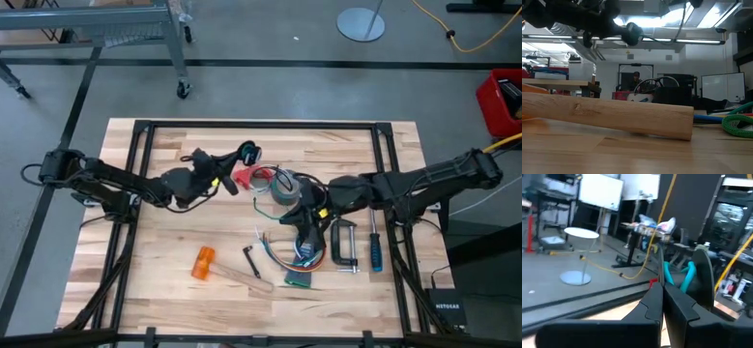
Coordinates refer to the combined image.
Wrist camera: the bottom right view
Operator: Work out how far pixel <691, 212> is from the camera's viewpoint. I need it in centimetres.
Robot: About 339.1cm from the camera.
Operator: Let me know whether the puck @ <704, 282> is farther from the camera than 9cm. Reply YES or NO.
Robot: YES
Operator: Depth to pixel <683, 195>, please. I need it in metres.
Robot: It's roughly 3.464m from the lens.
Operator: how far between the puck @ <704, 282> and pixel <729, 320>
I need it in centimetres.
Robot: Close to 55.3cm.
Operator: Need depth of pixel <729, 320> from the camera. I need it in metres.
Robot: I'd say 0.547m.
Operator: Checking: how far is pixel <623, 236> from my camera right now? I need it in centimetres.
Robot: The depth is 497.7cm.
